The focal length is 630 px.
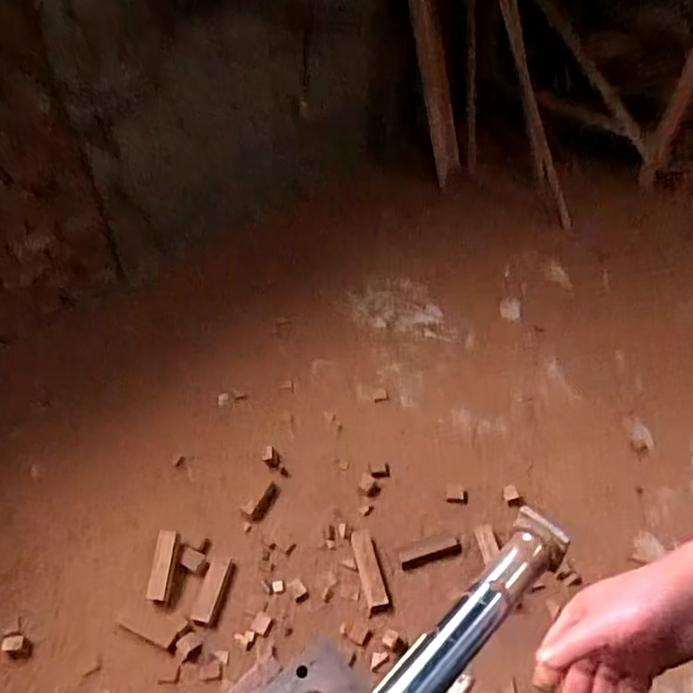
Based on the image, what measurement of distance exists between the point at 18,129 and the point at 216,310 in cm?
82.3

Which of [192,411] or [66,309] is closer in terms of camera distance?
[192,411]

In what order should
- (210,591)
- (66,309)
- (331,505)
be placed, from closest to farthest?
(210,591), (331,505), (66,309)

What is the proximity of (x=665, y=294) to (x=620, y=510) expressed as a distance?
88.0 cm

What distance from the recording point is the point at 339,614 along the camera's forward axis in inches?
50.48

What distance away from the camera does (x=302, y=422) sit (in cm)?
161.8

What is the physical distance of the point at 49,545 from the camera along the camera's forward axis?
1.464 meters

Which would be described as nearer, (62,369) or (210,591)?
(210,591)

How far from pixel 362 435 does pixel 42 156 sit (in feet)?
3.668

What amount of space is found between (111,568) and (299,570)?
390mm

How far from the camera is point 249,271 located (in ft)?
7.033

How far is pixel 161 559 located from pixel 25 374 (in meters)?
0.951

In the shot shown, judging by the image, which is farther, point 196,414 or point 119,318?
point 119,318

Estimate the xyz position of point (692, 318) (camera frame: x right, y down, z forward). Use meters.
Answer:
(1.139, -0.093, 2.064)

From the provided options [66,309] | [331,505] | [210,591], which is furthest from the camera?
[66,309]

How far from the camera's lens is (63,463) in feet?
5.230

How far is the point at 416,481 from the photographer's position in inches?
58.56

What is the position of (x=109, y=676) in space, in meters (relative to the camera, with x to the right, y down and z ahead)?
(-0.442, 0.616, 1.172)

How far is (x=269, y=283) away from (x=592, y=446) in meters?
1.171

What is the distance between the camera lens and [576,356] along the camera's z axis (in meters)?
1.725

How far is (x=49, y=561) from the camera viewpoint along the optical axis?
1.437 meters

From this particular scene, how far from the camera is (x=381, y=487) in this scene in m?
1.474

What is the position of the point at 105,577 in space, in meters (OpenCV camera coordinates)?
(-0.497, 0.478, 1.301)
